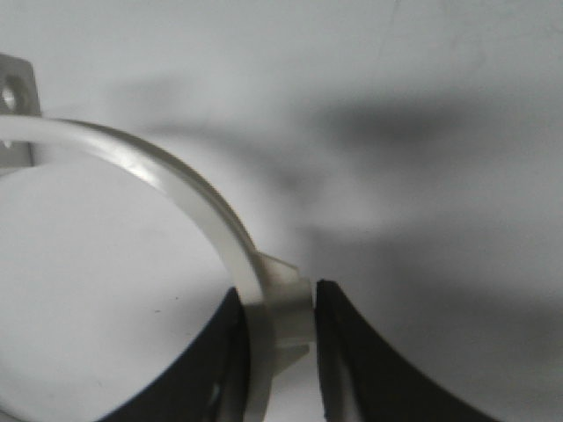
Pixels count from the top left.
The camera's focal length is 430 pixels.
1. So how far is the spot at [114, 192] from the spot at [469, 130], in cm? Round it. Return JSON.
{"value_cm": 13}
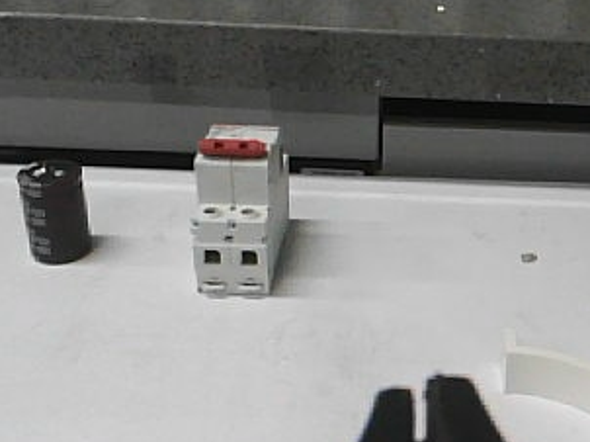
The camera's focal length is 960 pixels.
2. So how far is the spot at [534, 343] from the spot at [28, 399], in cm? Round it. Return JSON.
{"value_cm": 22}
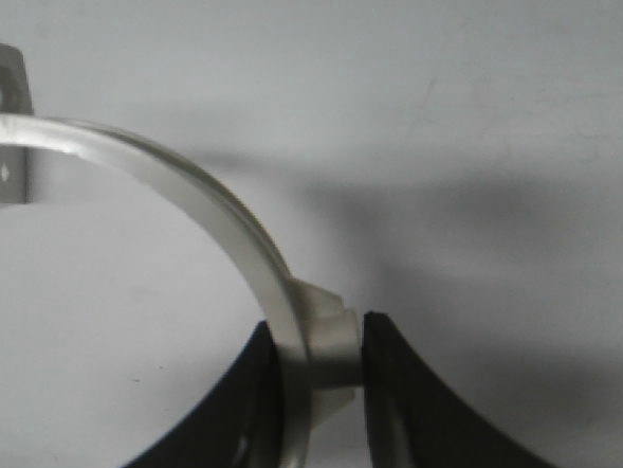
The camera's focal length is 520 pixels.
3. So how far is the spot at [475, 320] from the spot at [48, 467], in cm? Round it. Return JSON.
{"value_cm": 17}
